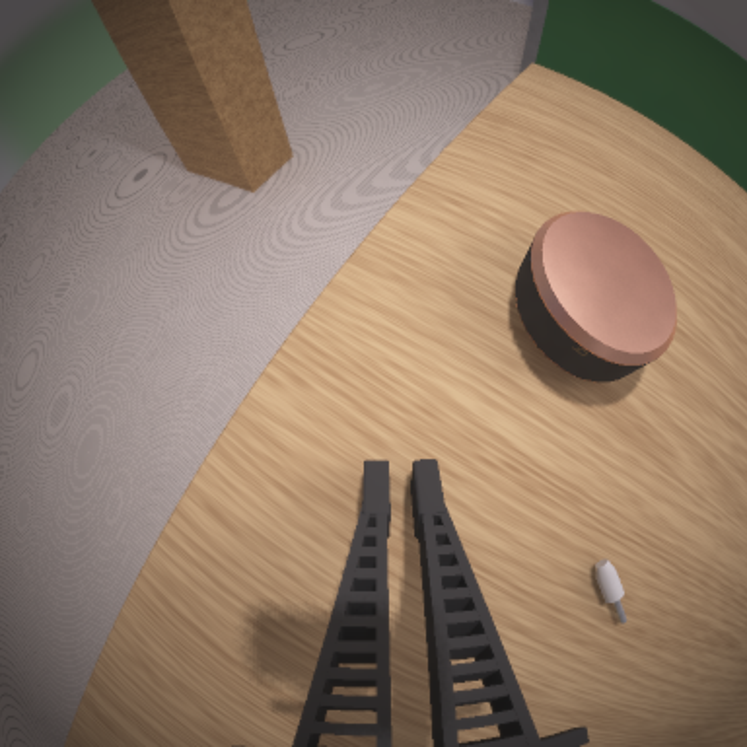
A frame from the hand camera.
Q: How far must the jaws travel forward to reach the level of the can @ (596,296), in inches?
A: Around 1.2 in to go.
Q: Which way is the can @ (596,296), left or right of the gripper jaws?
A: Right!
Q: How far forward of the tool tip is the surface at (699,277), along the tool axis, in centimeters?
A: About 8.2 cm.
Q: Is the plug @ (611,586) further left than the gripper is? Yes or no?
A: no
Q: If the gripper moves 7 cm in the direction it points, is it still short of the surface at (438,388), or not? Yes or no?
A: no
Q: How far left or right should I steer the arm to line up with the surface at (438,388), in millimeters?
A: I'd say 19 mm right.
